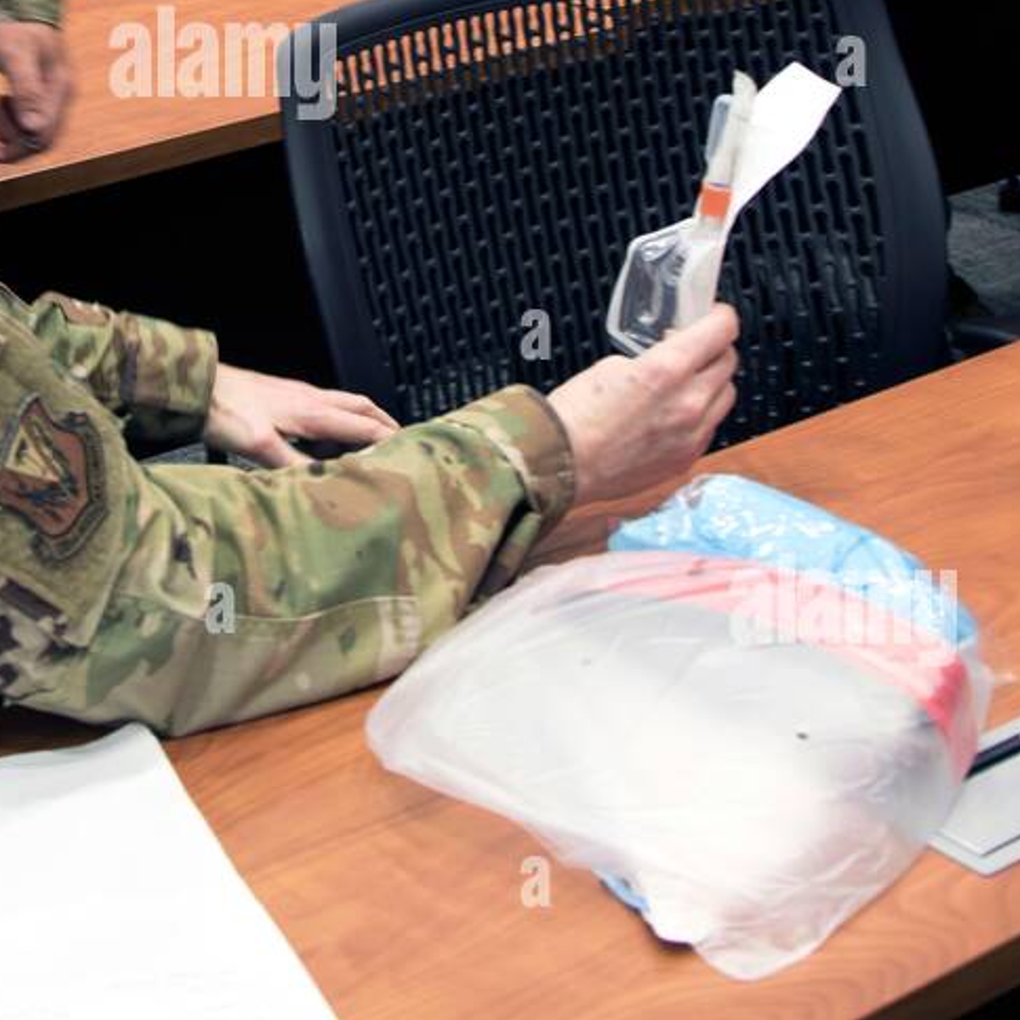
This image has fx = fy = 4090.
### check: width of the clear plastic bag near [714, 718] < 0.22 meters?
A) Yes
B) No
B

### How far away does the clear plastic bag near [714, 718] sit from the point where this was shot?
A) 1.9 meters
B) 4.3 meters
A

